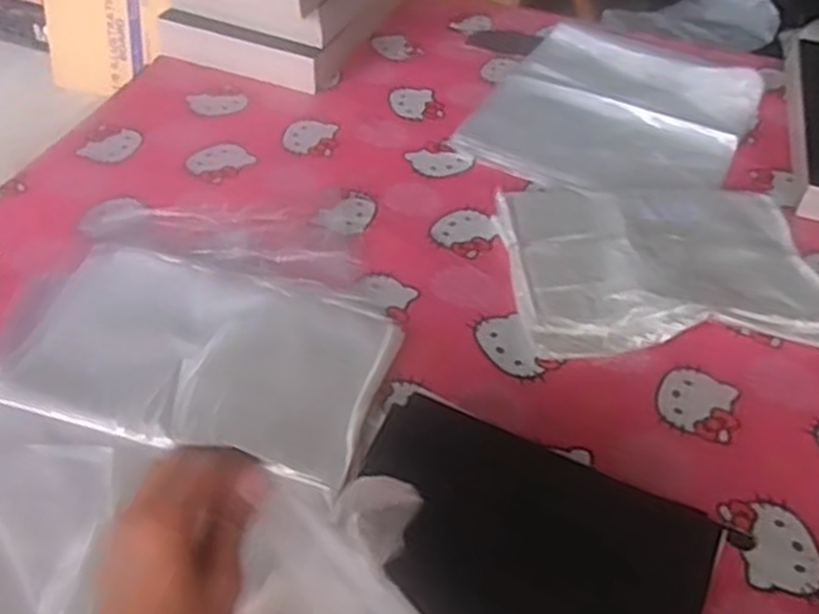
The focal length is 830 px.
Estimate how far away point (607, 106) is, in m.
1.113
